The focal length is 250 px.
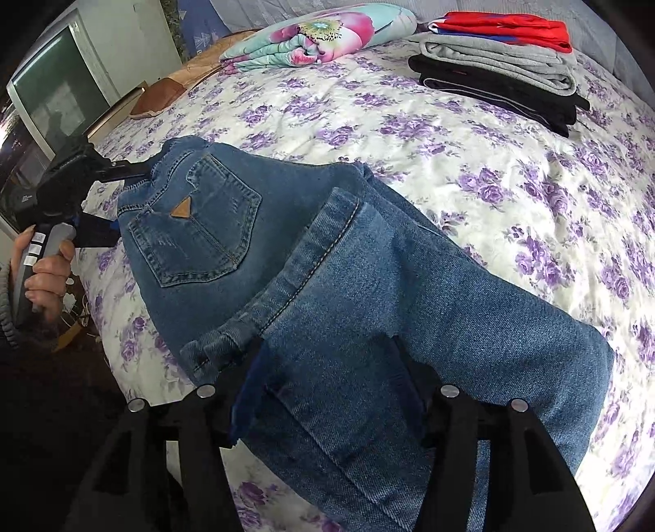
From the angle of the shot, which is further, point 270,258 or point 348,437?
point 270,258

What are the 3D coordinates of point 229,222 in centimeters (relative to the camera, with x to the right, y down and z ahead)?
(-7.5, -4.3, 17.8)

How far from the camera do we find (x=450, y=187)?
0.568ft

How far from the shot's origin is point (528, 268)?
0.133m

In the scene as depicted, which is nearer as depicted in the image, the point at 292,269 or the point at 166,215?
the point at 292,269

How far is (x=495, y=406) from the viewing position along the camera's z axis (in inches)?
2.58

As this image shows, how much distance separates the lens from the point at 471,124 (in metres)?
0.214

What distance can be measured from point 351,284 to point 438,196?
4.27 inches

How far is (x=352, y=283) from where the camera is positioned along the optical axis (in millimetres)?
121

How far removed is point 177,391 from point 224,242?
0.110 metres

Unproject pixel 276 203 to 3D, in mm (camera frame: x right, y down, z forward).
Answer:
(-37, -54, 172)

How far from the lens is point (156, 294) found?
14.6cm

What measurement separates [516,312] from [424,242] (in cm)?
6.5

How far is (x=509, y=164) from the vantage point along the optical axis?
0.581 feet

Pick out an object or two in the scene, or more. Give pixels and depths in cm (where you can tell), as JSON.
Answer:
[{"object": "flowered bedspread", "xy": [491, 135], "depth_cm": 20.0}, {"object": "rolled floral quilt", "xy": [323, 32]}, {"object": "window", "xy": [53, 90]}]

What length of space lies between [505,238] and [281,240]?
6.12 inches

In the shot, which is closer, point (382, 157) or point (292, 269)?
point (292, 269)

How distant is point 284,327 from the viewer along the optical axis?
0.114 m
